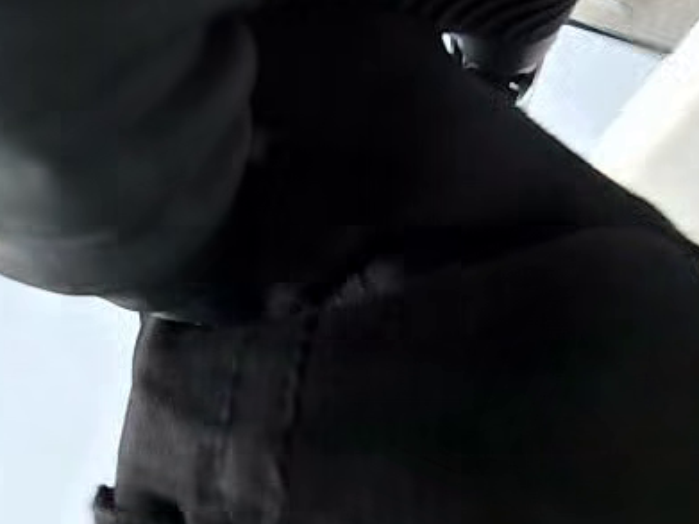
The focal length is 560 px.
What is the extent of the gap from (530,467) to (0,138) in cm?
5.8

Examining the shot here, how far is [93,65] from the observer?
5.0 centimetres

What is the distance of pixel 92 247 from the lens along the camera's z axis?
0.06m

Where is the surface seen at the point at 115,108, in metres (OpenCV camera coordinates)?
(-0.021, -0.014, 0.053)

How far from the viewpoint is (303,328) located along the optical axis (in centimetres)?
6.6

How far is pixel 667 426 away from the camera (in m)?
0.06

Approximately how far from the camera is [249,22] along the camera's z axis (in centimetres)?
6.8

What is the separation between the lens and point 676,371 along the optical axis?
58mm

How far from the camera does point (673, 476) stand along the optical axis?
2.11 inches

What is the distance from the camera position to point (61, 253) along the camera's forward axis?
6.1 cm

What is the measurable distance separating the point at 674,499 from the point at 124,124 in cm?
6.3

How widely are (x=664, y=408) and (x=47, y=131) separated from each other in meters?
0.06

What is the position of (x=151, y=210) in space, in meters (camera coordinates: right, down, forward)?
(-0.021, -0.005, 0.061)

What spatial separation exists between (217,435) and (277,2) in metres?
0.05

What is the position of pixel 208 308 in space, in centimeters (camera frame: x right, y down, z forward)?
(-1.8, 0.6, 7.2)

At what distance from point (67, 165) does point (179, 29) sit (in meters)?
0.02

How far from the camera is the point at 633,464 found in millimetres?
55
